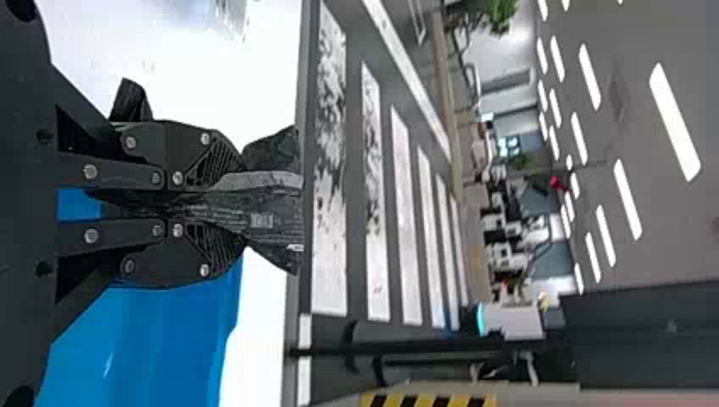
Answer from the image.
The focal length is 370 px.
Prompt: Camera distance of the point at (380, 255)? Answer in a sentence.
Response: Seen from the camera, the point at (380, 255) lies at a depth of 2969 millimeters.

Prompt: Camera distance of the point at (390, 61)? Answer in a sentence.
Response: Seen from the camera, the point at (390, 61) lies at a depth of 4345 millimeters.

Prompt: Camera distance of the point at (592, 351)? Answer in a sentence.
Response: Seen from the camera, the point at (592, 351) lies at a depth of 1250 millimeters.

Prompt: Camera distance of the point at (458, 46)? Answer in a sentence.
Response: Seen from the camera, the point at (458, 46) lies at a depth of 7680 millimeters.

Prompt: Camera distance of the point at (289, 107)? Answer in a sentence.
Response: Seen from the camera, the point at (289, 107) lies at a depth of 649 millimeters.

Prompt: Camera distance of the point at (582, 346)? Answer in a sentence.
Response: Seen from the camera, the point at (582, 346) lies at a depth of 1244 millimeters.

